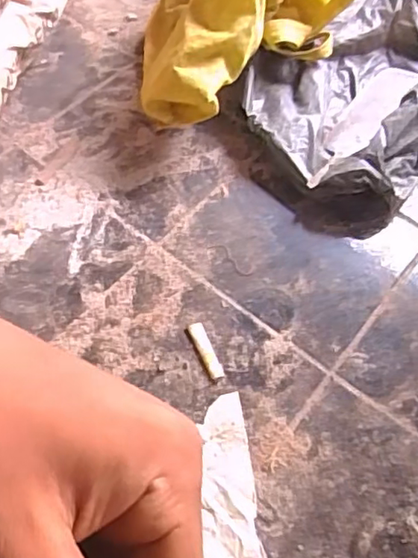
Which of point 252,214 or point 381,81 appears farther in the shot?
point 381,81

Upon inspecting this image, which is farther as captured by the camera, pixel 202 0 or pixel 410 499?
pixel 202 0

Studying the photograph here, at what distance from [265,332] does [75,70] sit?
41.2 centimetres

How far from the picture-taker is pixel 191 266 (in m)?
0.574

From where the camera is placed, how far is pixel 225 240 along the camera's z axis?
59.5cm

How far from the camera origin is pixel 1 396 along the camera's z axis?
14.5 cm

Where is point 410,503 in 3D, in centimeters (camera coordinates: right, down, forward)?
(15.4, 17.4, 47.4)

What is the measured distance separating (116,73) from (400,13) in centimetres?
36.3

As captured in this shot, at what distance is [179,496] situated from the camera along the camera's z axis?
15.8cm

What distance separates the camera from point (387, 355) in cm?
54.5

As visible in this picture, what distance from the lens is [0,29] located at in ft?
1.870

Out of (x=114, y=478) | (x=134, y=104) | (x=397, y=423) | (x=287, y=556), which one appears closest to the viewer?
(x=114, y=478)

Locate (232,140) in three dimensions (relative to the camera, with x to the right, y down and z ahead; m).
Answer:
(0.025, -0.156, 0.671)

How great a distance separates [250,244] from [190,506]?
44.9 centimetres

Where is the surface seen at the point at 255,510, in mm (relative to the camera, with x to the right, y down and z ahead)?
(35, 177, 456)

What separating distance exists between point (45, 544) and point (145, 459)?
0.032 metres

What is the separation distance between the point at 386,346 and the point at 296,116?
268mm

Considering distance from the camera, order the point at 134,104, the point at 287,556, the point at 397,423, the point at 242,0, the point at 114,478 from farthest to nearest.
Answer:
the point at 134,104
the point at 242,0
the point at 397,423
the point at 287,556
the point at 114,478

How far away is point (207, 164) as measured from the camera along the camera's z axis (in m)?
0.647

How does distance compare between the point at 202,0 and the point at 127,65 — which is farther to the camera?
the point at 127,65

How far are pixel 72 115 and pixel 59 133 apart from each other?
1.25 inches

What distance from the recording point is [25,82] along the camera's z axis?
69.1 cm

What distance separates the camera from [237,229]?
1.984 feet
